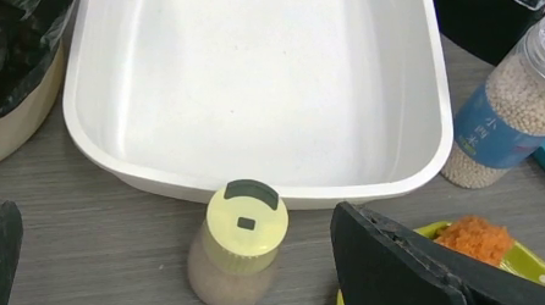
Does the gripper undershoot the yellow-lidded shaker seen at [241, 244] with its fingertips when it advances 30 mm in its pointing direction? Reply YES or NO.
YES
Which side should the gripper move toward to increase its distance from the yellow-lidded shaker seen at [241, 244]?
left
